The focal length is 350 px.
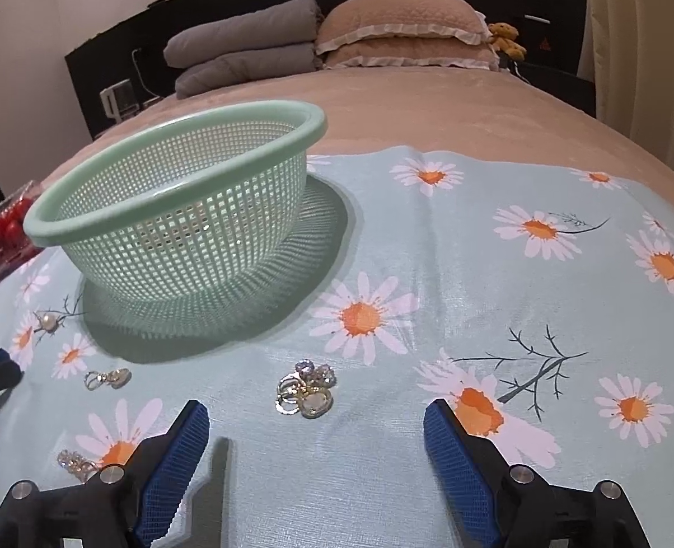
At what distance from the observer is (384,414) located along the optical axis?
0.125 metres

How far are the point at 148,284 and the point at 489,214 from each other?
211mm

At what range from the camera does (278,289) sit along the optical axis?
190 mm

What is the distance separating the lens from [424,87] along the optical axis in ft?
2.090

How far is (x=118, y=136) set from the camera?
798 millimetres

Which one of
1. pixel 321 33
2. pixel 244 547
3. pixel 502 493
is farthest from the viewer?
pixel 321 33

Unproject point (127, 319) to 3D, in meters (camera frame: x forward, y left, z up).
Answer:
(0.184, 0.129, -0.025)

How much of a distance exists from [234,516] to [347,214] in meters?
0.192

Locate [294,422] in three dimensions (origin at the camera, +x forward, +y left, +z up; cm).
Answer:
(12.6, 1.6, -5.8)

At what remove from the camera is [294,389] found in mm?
139

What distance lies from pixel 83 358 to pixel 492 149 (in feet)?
1.297

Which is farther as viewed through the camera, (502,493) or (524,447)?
(524,447)

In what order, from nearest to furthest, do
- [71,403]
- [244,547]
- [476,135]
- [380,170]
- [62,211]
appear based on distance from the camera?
1. [244,547]
2. [71,403]
3. [62,211]
4. [380,170]
5. [476,135]

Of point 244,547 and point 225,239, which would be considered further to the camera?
point 225,239

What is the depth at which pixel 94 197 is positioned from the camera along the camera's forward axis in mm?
229

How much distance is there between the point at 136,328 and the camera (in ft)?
0.581

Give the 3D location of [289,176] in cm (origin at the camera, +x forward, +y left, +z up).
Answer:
(17.6, 2.4, 5.2)

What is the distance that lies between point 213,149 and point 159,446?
275 mm

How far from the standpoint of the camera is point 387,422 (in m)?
0.122

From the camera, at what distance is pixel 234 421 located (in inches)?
5.03

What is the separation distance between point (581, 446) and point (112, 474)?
0.155m

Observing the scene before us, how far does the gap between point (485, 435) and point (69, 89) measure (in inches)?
104.52

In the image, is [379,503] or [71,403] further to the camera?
[71,403]
